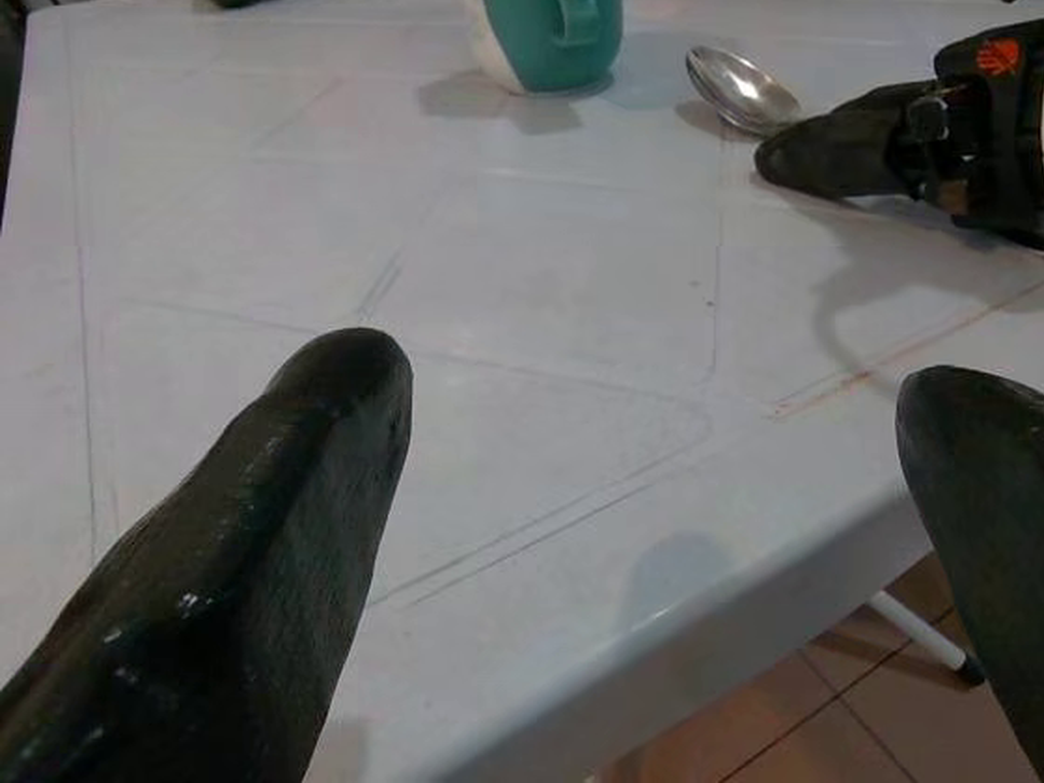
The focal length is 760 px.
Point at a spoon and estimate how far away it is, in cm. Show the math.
Pixel: (748, 97)
Endpoints: (721, 117), (756, 68)
Span in the image = sqrt((756 - 721)^2 + (117 - 68)^2) = 60 px
Physical span ≈ 2.5 cm
Depth = focal length * physical span / span in the image = 760 * 2.5 / 60 = 31.7 cm
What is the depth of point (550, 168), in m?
0.32
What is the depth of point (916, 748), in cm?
82.9
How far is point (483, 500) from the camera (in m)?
0.18
